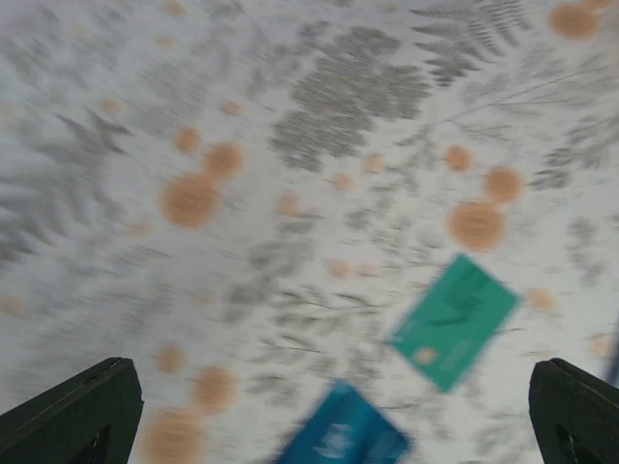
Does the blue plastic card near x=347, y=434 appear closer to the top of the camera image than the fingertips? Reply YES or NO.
NO
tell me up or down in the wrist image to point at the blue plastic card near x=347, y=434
down
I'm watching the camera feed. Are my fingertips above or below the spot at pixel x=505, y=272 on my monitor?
below
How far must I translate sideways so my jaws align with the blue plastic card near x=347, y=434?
right by 9 mm
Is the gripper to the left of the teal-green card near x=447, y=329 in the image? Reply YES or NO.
YES
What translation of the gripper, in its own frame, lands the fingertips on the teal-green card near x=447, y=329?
right by 78 mm, down by 111 mm and forward by 161 mm
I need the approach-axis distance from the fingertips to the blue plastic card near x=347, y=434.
~116 mm
